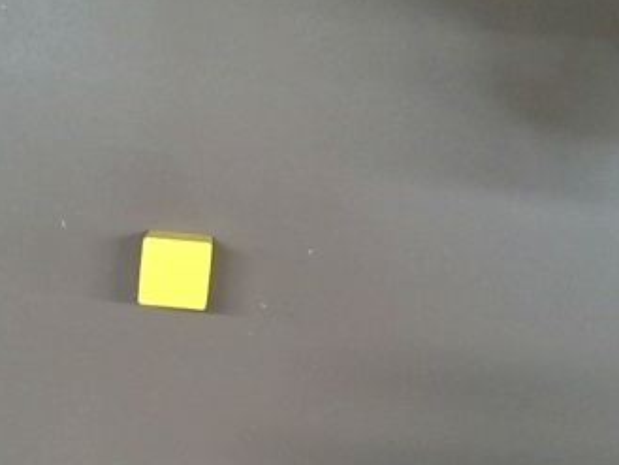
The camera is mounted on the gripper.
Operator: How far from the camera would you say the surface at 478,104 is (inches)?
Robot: It's roughly 22.8 inches from the lens.
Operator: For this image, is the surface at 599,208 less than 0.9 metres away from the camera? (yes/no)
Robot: yes
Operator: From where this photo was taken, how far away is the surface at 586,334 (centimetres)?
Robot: It's about 60.8 centimetres away.
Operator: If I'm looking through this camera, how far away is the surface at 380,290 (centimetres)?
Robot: 58.3 centimetres, roughly.
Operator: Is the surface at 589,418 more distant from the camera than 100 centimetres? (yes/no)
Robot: no
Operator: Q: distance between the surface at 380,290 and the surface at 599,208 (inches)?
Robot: That's roughly 7.0 inches.
